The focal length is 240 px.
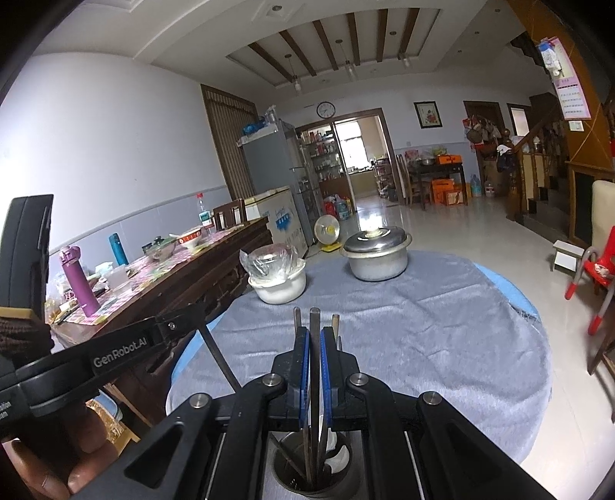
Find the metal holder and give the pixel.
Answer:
(292, 480)

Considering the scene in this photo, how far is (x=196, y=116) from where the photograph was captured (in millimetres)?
2000

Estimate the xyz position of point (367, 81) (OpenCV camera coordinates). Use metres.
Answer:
(1.094, -3.741, 3.449)

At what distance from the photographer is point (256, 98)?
3332 mm

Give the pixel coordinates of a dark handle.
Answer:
(217, 354)

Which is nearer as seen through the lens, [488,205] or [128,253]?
[128,253]

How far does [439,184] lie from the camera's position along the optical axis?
3590 mm

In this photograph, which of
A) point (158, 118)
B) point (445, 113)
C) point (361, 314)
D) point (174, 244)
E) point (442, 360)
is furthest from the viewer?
point (445, 113)

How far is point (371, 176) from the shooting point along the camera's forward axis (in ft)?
15.72

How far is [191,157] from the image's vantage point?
1963 millimetres

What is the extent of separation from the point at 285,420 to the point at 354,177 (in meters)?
5.38

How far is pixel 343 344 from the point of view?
46.1 cm

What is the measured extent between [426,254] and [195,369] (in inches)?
30.32

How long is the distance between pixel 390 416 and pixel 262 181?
3.32 m

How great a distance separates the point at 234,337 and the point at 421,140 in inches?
189.76

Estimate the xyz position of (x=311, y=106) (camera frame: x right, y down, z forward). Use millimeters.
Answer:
(-5, -3318, 3924)

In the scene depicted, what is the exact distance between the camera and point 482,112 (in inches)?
120.96

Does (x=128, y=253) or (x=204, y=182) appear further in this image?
(x=204, y=182)

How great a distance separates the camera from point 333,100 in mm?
3793
